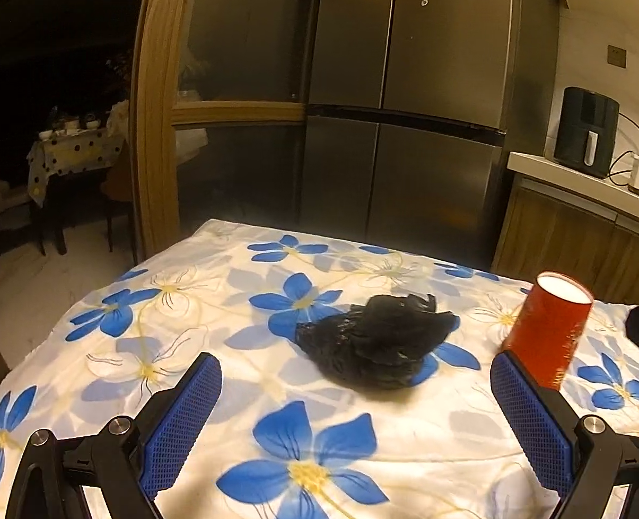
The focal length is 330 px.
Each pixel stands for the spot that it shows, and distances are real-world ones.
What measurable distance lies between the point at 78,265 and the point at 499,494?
2210 mm

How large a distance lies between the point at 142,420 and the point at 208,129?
1.085 metres

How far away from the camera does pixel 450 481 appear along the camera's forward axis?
0.146m

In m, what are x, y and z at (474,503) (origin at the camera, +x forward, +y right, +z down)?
(0.131, 0.083, 0.138)

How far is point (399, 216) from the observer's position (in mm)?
936

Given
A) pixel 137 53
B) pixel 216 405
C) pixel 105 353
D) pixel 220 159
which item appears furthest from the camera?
pixel 220 159

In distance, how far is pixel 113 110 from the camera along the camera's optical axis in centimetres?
107.0

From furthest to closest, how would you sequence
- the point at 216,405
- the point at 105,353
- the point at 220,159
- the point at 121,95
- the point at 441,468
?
the point at 121,95 > the point at 220,159 > the point at 105,353 > the point at 216,405 > the point at 441,468

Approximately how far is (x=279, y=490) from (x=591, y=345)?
1.115 ft

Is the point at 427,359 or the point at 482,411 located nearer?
the point at 482,411

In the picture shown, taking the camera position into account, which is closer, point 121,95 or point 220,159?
point 220,159

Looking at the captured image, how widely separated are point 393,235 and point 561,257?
1.654ft

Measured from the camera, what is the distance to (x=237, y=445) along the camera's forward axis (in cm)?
16.5

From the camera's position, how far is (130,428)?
65mm

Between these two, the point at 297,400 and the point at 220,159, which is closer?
the point at 297,400

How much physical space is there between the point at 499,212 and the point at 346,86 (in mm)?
614

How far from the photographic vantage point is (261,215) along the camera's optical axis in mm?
1312

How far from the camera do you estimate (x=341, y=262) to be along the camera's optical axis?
403 millimetres

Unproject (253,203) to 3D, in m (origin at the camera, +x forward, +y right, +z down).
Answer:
(1.261, -0.260, -0.218)

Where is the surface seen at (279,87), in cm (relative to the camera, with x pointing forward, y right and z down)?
(113.1, -16.6, -65.8)

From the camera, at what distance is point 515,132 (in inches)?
28.97

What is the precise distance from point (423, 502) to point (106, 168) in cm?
226.7

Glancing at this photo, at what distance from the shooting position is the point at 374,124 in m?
0.910
